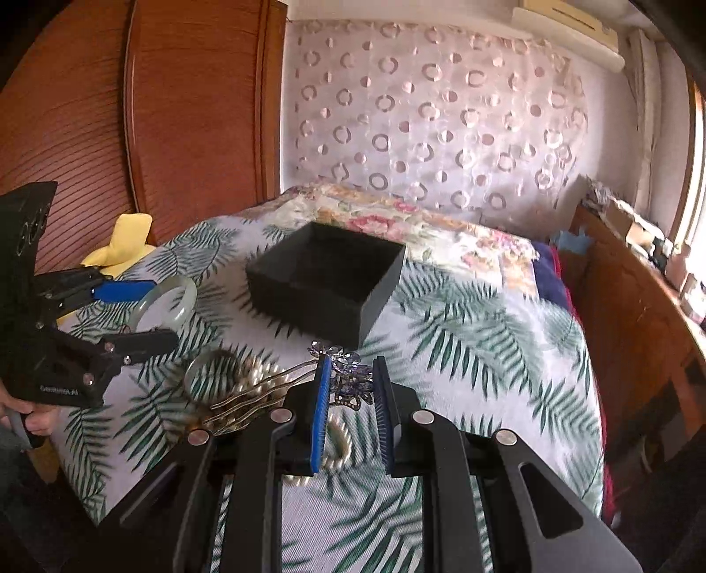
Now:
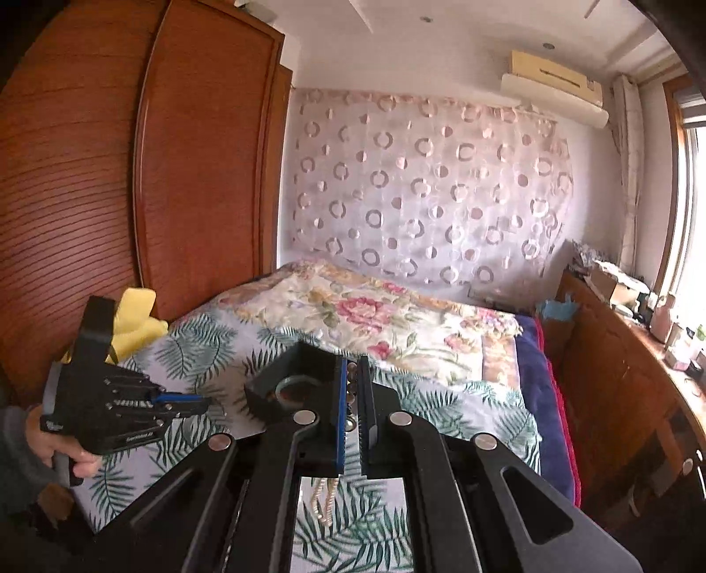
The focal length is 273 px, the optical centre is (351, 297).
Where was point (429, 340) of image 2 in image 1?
[446, 257]
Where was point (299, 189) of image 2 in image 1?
[301, 117]
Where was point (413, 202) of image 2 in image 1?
[421, 126]
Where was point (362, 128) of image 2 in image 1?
[365, 54]
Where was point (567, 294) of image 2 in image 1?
[581, 228]
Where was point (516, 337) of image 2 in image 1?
[534, 262]
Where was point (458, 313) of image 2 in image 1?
[473, 233]
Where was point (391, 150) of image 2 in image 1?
[396, 74]
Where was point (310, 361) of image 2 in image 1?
[326, 244]
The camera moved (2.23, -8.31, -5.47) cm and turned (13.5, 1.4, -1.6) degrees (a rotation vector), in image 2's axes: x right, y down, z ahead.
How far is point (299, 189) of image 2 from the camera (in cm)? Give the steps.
Same point in image 1: (301, 117)
Lens distortion: too large to triangulate
Estimated depth ≈ 221.7 cm
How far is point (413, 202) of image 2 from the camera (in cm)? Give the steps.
Same point in image 1: (421, 126)
Lens distortion: too large to triangulate
Estimated depth ≈ 193.9 cm
